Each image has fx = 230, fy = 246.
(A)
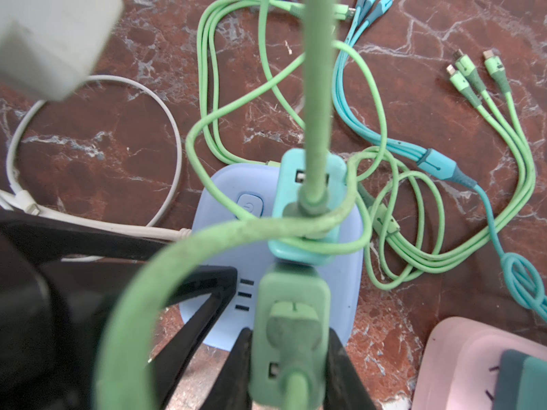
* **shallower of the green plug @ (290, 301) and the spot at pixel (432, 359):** The green plug @ (290, 301)
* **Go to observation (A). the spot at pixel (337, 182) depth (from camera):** 8.4 centimetres
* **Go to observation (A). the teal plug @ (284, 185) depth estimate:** 8.7 centimetres
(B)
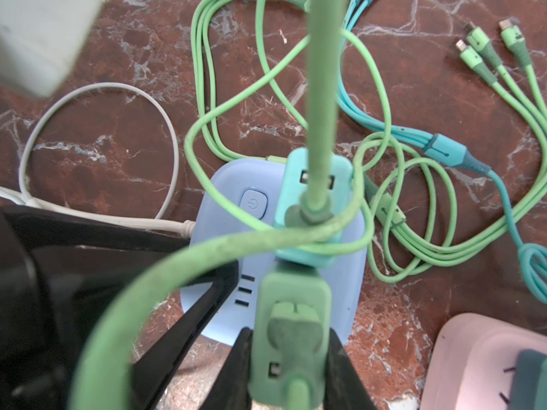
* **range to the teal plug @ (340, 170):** 8.5 centimetres
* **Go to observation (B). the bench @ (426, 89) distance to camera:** 17.1 centimetres
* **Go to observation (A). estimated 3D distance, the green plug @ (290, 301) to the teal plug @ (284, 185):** 3.9 centimetres
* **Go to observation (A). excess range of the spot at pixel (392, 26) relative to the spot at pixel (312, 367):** 12.4 centimetres
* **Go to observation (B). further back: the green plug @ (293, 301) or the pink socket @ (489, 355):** The pink socket
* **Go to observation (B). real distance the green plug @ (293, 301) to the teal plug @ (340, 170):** 4.7 centimetres
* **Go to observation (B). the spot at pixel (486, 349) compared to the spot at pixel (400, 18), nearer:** The spot at pixel (486, 349)
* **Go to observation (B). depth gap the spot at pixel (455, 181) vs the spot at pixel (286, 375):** 8.9 centimetres
